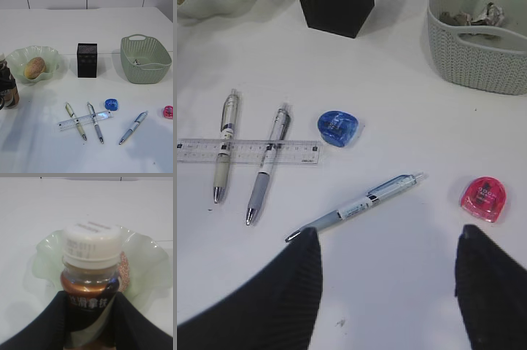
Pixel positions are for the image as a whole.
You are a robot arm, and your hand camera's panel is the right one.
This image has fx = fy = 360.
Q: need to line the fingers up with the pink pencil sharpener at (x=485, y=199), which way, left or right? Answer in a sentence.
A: Horizontally, the pink pencil sharpener at (x=485, y=199) is offset from the gripper to the right.
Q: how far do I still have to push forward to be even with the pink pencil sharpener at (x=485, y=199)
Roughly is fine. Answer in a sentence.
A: The pink pencil sharpener at (x=485, y=199) lies ahead of the gripper tips, along the gripper axis, by 8 in.
